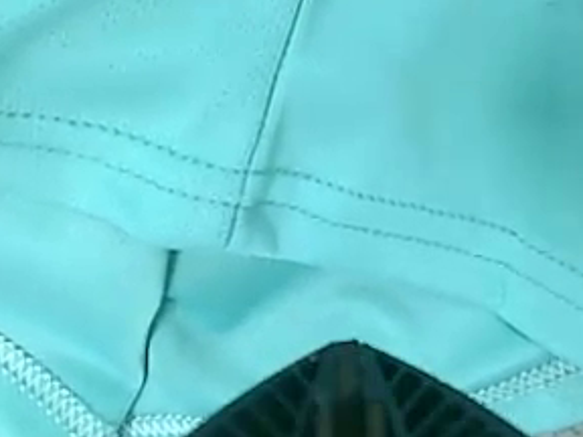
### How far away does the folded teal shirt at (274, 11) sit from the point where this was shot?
approx. 15.0 centimetres

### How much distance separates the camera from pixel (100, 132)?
approx. 15.8 centimetres

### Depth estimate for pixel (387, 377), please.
approx. 12.2 centimetres

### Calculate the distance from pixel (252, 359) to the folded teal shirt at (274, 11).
approx. 8.2 centimetres

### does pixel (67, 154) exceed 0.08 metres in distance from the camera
yes

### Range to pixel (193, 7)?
approx. 14.7 centimetres

